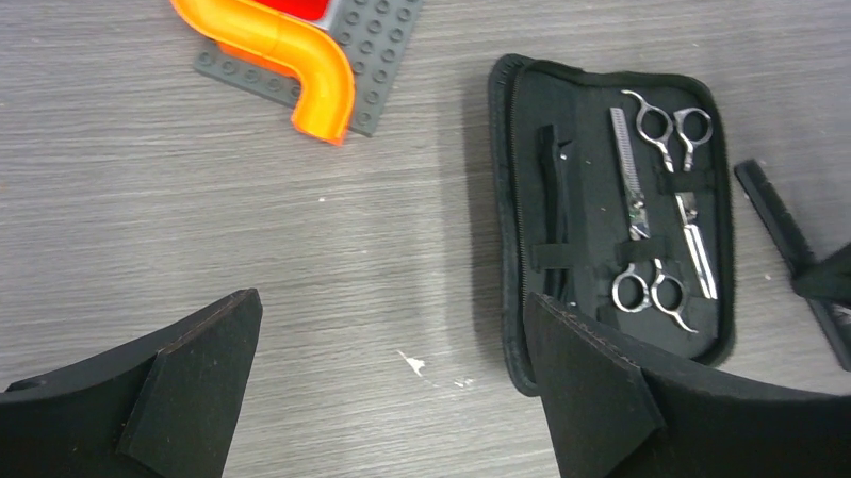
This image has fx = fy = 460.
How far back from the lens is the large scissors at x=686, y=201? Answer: 32.4 cm
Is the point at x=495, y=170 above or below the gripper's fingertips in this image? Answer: Above
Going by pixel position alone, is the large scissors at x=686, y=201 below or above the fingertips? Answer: Above
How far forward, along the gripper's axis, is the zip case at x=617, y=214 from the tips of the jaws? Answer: 14.1 cm
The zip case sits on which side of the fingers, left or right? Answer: Right
